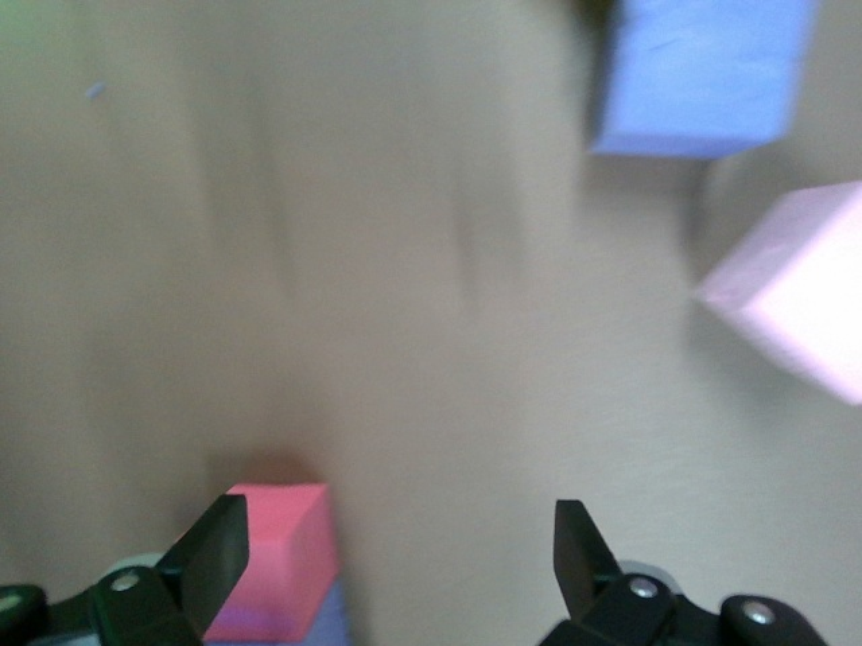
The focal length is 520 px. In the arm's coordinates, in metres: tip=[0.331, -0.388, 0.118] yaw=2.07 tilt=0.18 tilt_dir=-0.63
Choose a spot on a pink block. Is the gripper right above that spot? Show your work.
Pink block: pixel (274, 604)
Where the gripper would land: (453, 403)
Gap right in the image ≈ -0.071 m
Gap up in the image ≈ -0.068 m
Image right, in the arm's axes = (cos(yaw), sin(yaw)) = (cos(2.07), sin(2.07)) = (-0.479, 0.878)
Image up, in the arm's axes = (-sin(yaw), cos(yaw)) = (-0.878, -0.479)
Move = gap right · image right + gap up · image up = -0.071 · (-0.479, 0.878) + (-0.068) · (-0.878, -0.479) = (0.094, -0.030) m
Target = tip + move = (0.331, -0.388) + (0.094, -0.030) = (0.425, -0.418) m
Length of the move = √(0.094² + (-0.030)²) = 0.099 m
Lined up (within 0.02 m)? 0.099 ≥ 0.02, so no
